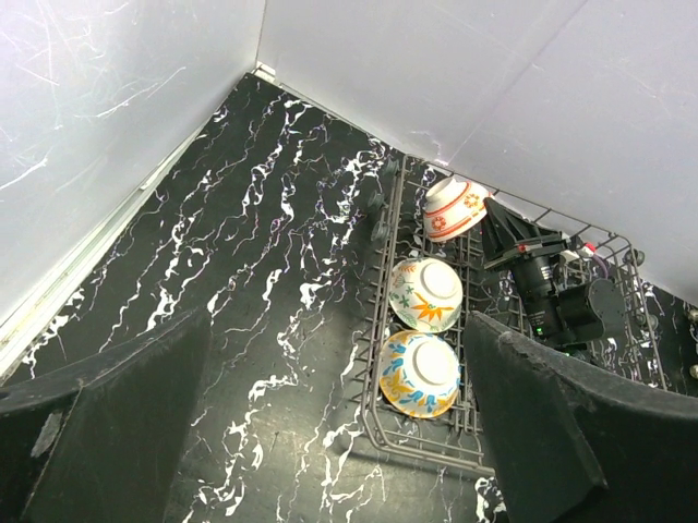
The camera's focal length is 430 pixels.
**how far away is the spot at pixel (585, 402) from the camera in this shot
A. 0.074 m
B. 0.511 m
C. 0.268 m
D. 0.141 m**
A

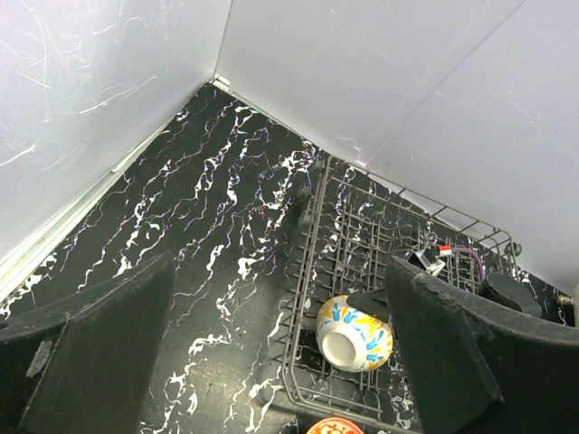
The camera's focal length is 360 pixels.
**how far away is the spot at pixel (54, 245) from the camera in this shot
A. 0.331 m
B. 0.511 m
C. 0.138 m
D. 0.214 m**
B

